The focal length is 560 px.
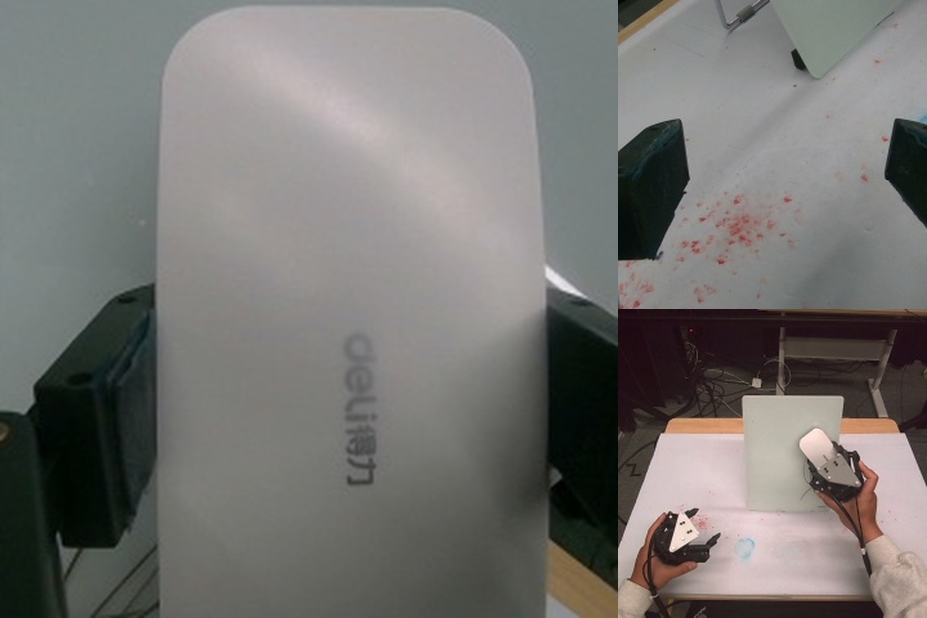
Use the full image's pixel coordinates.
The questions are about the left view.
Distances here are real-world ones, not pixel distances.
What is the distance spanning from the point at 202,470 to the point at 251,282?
3.0cm

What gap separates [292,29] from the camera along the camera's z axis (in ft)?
0.295

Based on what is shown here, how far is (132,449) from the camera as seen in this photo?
0.253 ft

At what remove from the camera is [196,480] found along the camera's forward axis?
0.287 feet

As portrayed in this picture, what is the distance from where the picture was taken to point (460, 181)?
0.089 metres

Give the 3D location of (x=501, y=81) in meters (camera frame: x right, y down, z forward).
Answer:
(0.031, -0.037, 0.090)

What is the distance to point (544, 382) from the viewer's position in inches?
3.52

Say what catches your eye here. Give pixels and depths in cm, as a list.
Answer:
- flat white eraser (349, 335): 8.8 cm

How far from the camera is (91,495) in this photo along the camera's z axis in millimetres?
72

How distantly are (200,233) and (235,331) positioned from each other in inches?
0.65

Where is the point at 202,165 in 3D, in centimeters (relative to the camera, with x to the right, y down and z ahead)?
(-1.7, -2.3, 8.9)

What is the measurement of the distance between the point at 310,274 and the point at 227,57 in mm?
38

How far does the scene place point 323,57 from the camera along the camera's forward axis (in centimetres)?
9.0

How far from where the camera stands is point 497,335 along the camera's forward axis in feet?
0.291
